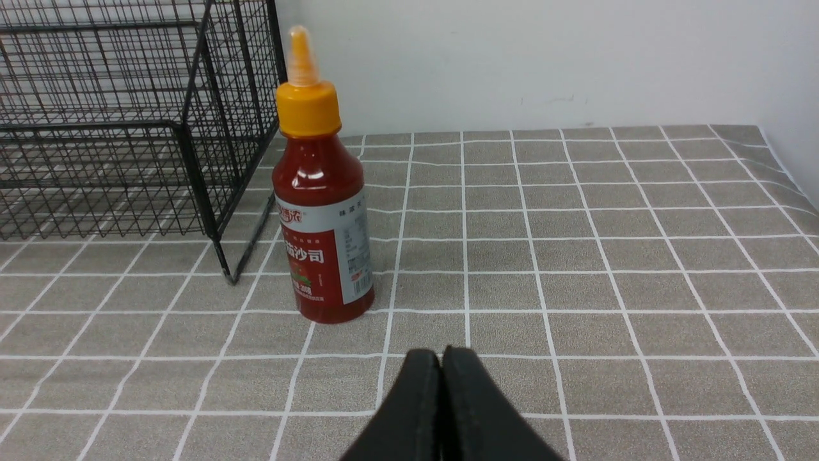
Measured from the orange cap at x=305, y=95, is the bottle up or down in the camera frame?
Down
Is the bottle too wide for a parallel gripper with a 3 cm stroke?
Yes
